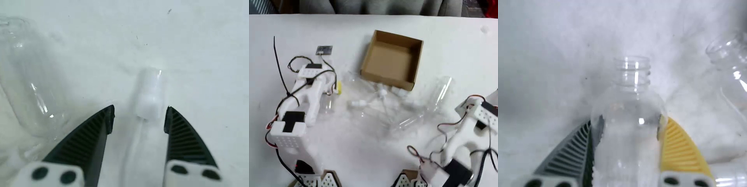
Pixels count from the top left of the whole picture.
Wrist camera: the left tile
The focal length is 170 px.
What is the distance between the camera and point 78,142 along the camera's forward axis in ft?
0.319

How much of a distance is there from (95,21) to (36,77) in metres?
0.079

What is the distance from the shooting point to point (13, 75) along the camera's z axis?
174 mm

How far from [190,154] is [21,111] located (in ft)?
0.557

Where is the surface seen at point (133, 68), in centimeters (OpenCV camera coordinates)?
(0.5, -2.4, 17.0)

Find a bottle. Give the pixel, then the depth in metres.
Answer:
(31, 78), 0.174 metres

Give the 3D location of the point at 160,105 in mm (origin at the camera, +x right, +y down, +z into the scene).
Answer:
(31, 12, 171)

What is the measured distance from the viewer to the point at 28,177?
7.0 centimetres

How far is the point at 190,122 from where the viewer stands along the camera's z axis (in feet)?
0.564

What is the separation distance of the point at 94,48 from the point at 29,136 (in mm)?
116

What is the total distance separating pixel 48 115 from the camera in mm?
180

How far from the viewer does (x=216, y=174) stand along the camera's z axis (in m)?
0.073

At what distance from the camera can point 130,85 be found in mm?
172

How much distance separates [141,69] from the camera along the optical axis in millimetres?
169
